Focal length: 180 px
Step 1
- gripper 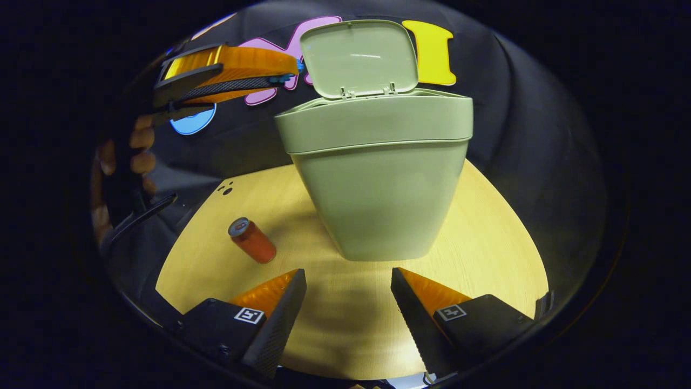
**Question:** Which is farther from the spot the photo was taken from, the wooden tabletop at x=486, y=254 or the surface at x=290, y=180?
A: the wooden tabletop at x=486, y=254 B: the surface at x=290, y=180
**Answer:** B

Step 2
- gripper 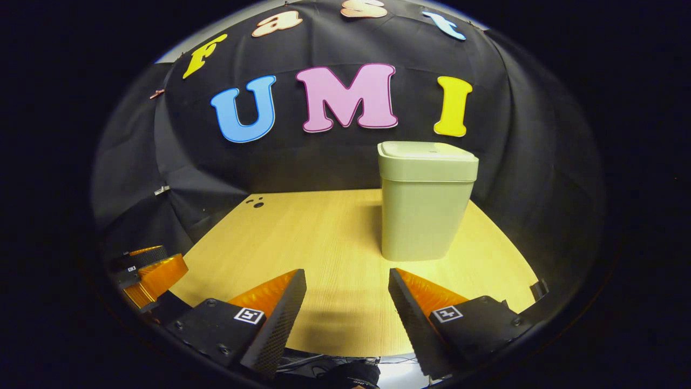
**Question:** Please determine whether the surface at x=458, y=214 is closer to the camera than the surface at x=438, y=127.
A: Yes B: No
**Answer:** A

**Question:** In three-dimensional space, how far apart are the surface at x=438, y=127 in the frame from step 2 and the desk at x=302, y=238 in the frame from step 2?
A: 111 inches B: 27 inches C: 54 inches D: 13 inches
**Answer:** B

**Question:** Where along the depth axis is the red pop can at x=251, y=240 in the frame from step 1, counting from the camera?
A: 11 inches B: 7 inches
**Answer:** A

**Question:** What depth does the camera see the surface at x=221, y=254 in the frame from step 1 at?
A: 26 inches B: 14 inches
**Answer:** B

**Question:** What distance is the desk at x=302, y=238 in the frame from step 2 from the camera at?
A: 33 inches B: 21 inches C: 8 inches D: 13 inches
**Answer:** B

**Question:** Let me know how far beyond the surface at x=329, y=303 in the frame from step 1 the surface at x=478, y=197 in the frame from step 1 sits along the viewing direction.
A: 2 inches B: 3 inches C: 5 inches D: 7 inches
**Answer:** C

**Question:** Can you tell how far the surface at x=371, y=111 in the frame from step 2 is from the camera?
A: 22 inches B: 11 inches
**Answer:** A

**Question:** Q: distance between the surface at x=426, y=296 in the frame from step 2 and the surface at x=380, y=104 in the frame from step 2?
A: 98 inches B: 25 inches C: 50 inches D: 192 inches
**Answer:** B

